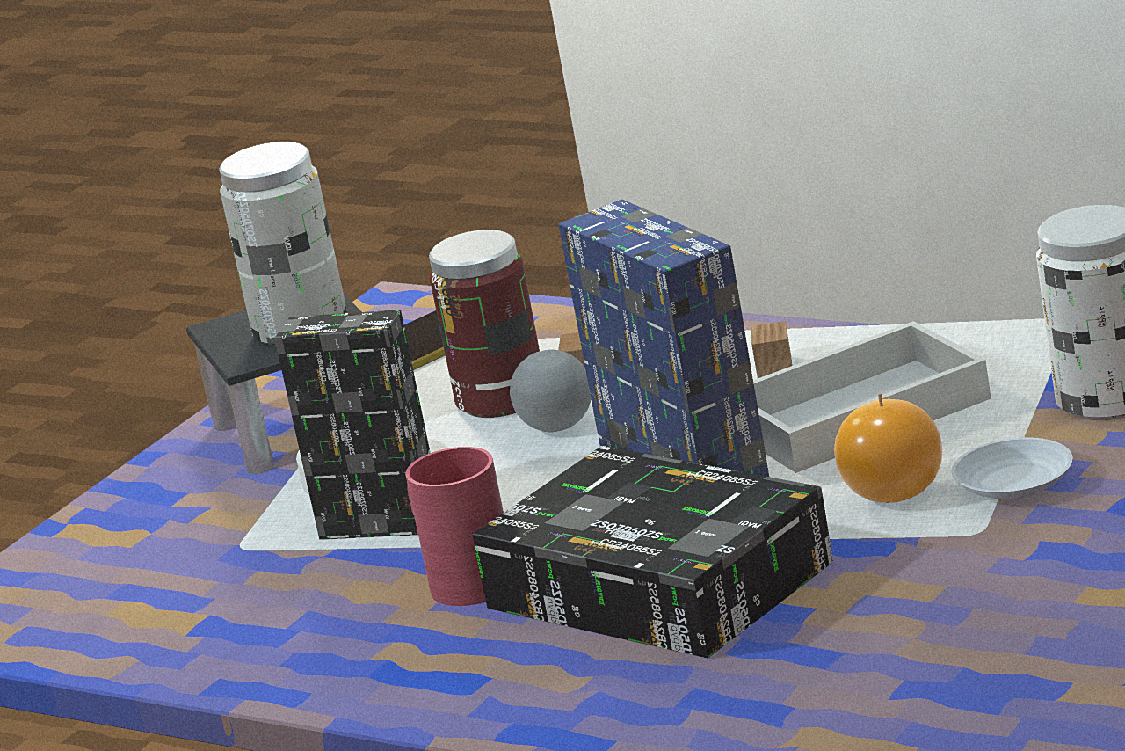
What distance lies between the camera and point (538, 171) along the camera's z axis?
5774 millimetres

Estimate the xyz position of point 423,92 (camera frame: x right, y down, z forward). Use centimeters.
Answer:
(-22.9, -46.4, 620.6)

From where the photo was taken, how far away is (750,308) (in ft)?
12.058

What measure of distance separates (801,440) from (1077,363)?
0.219 m

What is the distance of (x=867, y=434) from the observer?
2804mm

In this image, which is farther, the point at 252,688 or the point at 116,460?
the point at 116,460

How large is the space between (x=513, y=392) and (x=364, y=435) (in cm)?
18.2

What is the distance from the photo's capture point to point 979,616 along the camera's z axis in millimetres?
2653

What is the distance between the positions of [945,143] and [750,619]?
0.890m

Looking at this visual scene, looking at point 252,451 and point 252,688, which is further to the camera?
point 252,451

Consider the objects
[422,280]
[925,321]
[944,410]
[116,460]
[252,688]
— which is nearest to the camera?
[252,688]

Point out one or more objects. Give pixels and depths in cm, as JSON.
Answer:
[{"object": "tray", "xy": [854, 381], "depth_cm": 304.2}]

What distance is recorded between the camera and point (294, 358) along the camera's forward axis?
9.482 feet

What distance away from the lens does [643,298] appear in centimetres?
284.6

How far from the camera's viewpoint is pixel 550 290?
17.464 feet

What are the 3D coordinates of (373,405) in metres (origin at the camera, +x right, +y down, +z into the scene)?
(-0.144, 0.023, 2.892)

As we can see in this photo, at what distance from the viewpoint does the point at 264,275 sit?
305.8cm

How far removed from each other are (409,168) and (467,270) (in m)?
2.843
